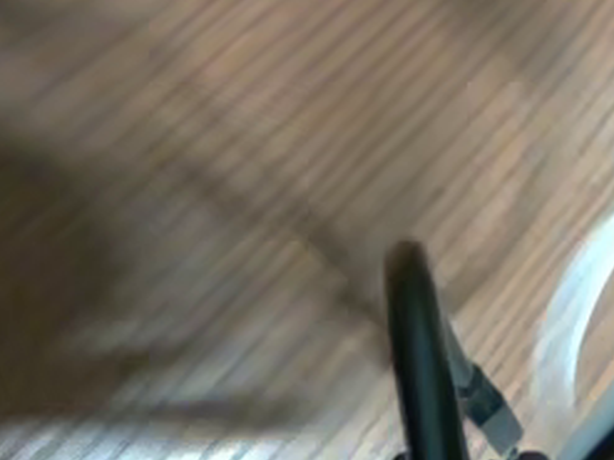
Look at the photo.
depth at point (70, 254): 12 centimeters
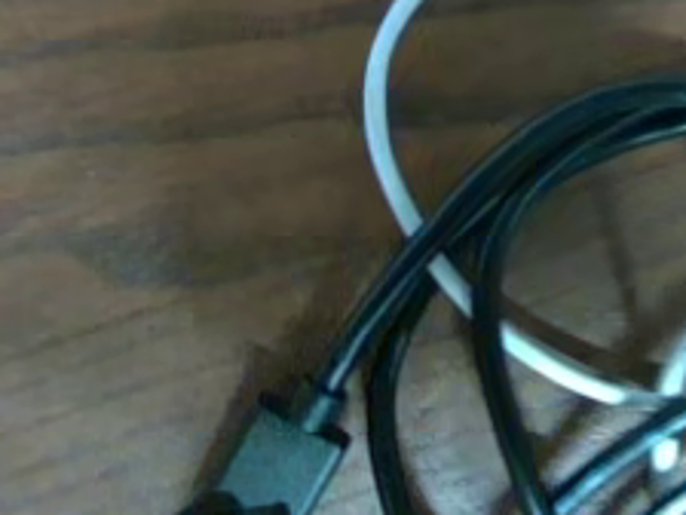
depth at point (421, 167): 15 centimeters
